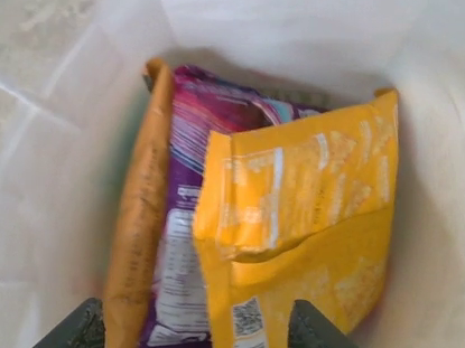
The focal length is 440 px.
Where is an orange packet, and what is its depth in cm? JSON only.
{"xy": [132, 244], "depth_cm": 22.7}
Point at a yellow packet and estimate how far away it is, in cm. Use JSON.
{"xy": [309, 209], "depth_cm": 19.6}
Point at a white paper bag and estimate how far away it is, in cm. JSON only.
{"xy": [309, 9], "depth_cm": 19.2}
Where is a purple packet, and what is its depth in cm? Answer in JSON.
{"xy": [180, 267], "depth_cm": 22.2}
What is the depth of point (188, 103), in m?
0.229
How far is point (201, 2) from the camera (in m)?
0.194
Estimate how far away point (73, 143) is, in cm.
20.1
